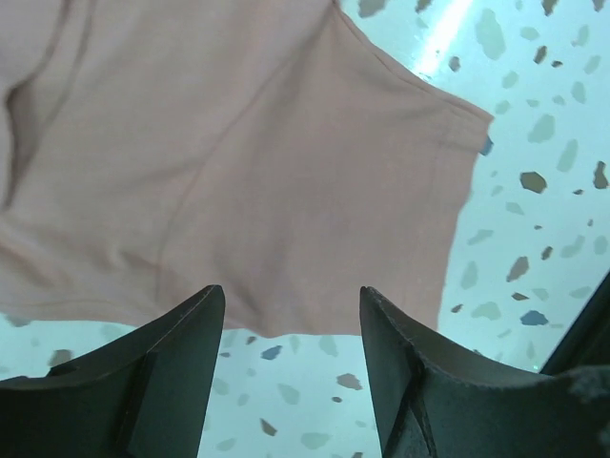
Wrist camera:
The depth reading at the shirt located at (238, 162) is 228 millimeters.
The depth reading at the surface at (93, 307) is 246 millimeters.
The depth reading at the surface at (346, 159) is 233 millimeters.
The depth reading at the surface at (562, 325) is 277 millimeters.
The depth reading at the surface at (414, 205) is 244 millimeters.
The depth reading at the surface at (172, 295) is 248 millimeters.
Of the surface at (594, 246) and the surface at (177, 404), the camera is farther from the surface at (594, 246).
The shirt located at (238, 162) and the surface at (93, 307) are 138 millimeters apart.
